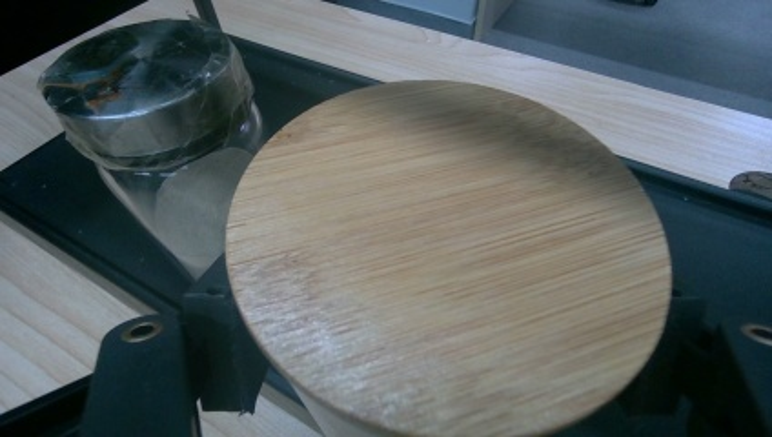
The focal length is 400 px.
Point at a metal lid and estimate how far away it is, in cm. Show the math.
Pixel: (148, 88)
Endpoints: (67, 136), (236, 51)
Apparent size = √((236 − 67)² + (136 − 51)²) = 189 px
Real size ≈ 5.4 cm
Distance from the camera = focal length × real size ÷ apparent size = 400 × 5.4 ÷ 189 = 11.4 cm
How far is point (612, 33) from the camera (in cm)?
140.4
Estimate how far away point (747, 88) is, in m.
1.208
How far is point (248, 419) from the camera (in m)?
0.168
